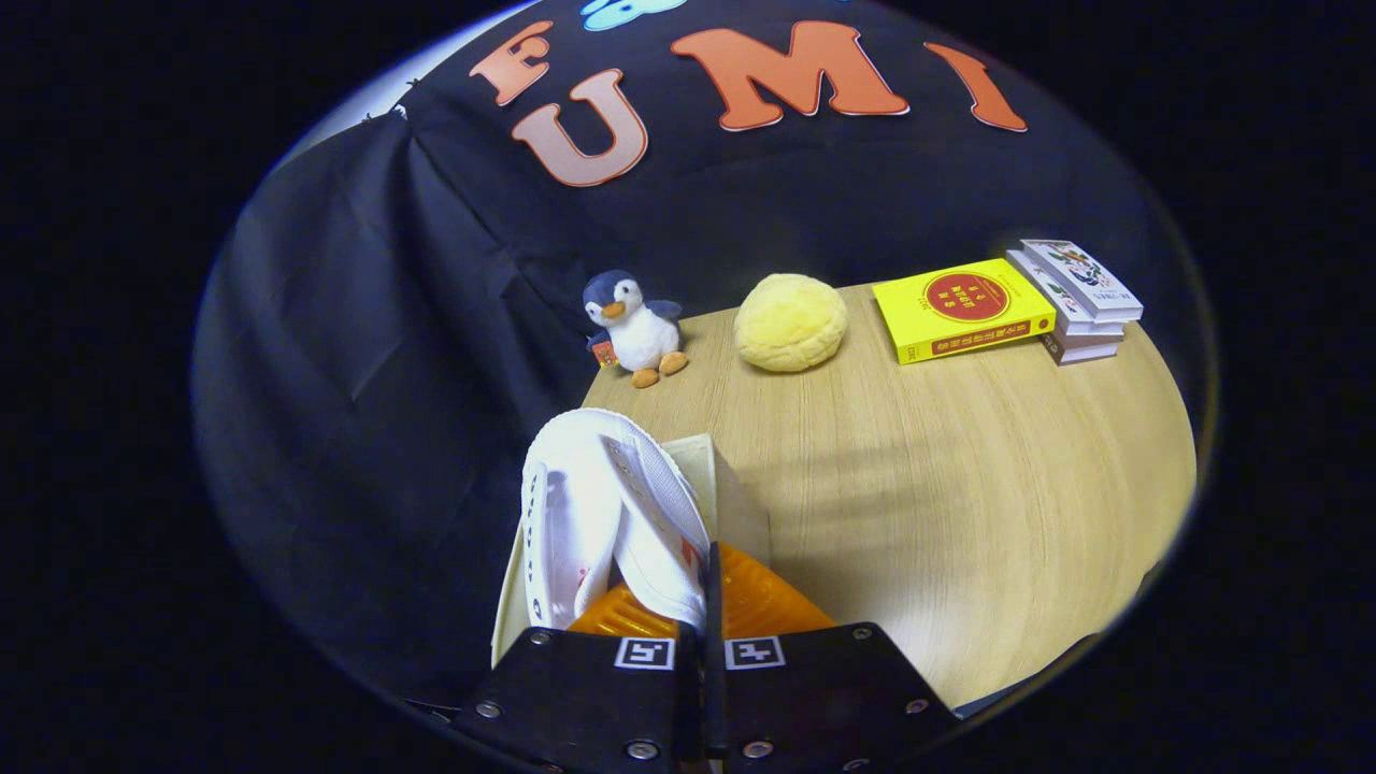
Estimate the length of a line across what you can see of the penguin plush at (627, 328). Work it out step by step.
Physical size ~ 13.6 cm
Opposite edges: (599, 332), (676, 323)
Apparent size = sqrt((676 - 599)**2 + (332 - 323)**2) = 78 px
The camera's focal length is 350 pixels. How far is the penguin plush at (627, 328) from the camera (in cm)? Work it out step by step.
Distance = focal length * physical size / apparent size = 350 * 13.6 / 78 = 61.0 cm
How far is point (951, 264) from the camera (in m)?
0.503
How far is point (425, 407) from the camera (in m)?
0.651
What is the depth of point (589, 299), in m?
0.524
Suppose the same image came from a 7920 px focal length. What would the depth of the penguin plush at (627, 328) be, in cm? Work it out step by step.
Distance = focal length * physical size / apparent size = 7920 * 13.6 / 78 = 1380.9 cm
